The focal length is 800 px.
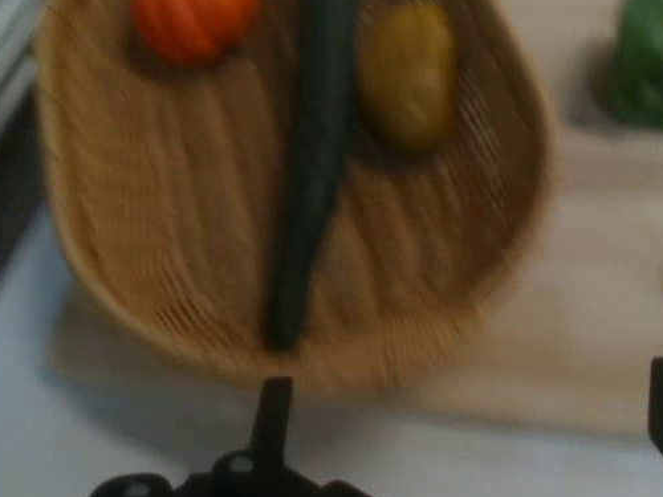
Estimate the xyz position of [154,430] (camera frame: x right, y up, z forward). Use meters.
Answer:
(-0.093, -0.096, 0.422)

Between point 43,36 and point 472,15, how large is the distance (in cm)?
24.8

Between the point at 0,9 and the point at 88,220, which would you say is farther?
the point at 0,9

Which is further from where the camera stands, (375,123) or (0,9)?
(0,9)

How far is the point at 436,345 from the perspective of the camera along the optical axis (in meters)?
0.370

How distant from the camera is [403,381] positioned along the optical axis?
1.195 ft

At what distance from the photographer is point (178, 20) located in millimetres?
489

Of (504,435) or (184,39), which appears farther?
(184,39)

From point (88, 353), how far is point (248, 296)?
0.097 metres

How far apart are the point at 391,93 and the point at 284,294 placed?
131 millimetres

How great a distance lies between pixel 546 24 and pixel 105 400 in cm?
37.7

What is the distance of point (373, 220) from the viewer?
0.464 m

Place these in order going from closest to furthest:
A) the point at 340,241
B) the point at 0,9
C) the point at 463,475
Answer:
the point at 463,475 < the point at 340,241 < the point at 0,9

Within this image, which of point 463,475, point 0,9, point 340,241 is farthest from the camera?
point 0,9

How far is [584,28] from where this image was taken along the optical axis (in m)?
0.548

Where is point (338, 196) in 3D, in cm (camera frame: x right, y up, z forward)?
(0.4, 3.0, 46.6)

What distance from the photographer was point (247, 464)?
0.425ft

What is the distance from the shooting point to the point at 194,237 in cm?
46.3

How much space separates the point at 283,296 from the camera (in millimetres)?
422

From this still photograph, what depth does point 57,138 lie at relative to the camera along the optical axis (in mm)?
432

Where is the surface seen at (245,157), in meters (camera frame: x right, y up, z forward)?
(-0.053, 0.057, 0.495)

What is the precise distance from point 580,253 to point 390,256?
0.351 feet

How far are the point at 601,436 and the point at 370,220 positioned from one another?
16.8cm
